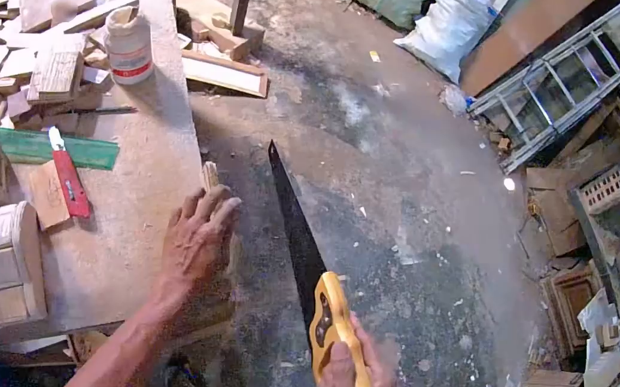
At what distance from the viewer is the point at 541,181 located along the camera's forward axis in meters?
2.069

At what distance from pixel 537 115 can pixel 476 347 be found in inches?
54.88

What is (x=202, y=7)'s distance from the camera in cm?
178.7

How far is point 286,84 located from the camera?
188.2 cm

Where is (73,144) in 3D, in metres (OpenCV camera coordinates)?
(-0.361, -0.090, 0.486)

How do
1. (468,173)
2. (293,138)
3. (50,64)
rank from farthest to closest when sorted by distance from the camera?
(468,173)
(293,138)
(50,64)

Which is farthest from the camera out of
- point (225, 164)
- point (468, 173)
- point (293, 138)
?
point (468, 173)

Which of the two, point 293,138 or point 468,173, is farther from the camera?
point 468,173

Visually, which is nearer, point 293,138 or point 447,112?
point 293,138

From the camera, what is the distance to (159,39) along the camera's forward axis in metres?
0.628

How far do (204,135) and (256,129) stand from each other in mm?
239

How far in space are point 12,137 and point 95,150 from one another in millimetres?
158

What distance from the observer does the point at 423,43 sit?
2.075 m

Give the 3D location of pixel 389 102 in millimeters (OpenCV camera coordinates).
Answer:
(463, -531, 2058)

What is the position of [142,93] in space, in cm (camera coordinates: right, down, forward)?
(-28.2, -18.3, 57.7)

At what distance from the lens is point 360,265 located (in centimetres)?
155.6

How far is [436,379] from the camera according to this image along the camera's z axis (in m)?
1.433

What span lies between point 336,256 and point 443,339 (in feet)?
2.131

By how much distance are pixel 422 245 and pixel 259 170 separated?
2.776 ft

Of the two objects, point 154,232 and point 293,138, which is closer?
point 154,232

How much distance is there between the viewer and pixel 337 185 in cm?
171.1

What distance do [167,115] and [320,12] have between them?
197.6cm

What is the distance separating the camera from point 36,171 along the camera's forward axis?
0.452 meters
